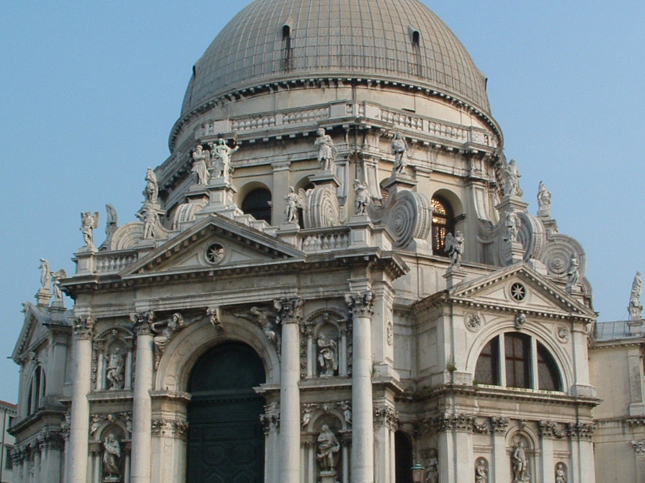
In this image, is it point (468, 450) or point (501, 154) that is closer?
point (468, 450)

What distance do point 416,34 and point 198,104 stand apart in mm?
10009

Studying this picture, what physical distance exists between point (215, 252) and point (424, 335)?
25.9ft

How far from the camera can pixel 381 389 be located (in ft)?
120

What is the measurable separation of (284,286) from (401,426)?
21.0ft

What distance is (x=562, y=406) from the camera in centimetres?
4063

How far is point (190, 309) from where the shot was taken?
38.2 m

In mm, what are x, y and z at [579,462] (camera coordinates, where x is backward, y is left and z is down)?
(-40266, -8845, 7627)

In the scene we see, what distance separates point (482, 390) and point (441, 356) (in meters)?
1.77

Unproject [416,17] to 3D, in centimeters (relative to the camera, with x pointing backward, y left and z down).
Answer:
(-5298, -426, -1012)

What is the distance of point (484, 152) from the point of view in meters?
48.4

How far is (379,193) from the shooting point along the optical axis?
45956 mm

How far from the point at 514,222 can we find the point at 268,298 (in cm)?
1129

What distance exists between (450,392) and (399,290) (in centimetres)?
435

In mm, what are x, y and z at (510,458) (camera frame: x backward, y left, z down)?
(-39558, -6369, 7344)

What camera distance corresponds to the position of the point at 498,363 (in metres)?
40.1

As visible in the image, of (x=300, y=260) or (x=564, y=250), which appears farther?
(x=564, y=250)

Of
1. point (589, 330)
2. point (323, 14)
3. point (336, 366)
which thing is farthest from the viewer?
point (323, 14)

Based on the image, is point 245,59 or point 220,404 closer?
point 220,404

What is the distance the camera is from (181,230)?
128 feet

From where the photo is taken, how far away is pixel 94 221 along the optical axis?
4106 cm

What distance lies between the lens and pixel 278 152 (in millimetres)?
46986

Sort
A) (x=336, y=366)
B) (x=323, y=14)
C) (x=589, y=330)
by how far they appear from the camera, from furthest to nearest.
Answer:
(x=323, y=14)
(x=589, y=330)
(x=336, y=366)
